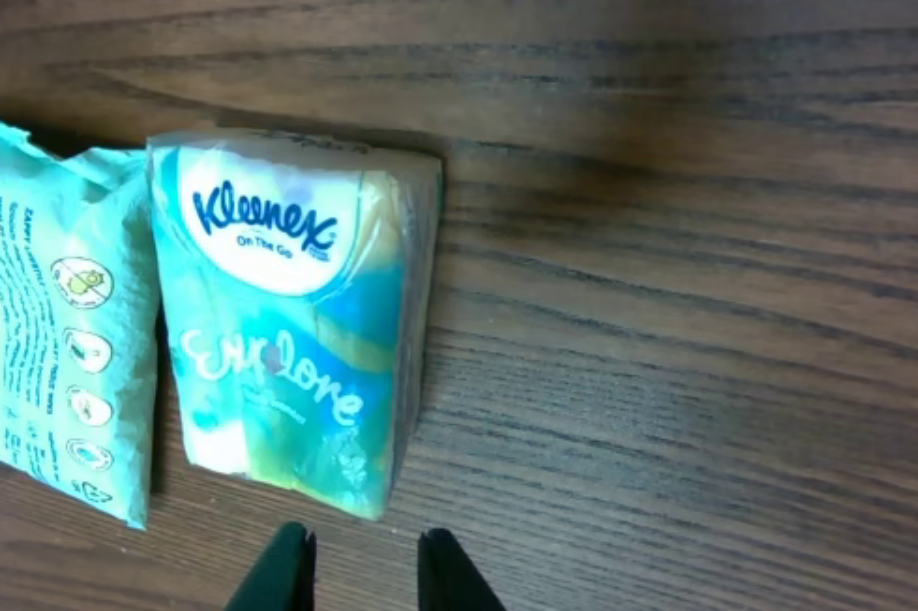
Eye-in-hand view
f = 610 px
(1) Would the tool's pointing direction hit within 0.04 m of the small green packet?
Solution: No.
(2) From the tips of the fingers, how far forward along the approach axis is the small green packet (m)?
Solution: Approx. 0.048 m.
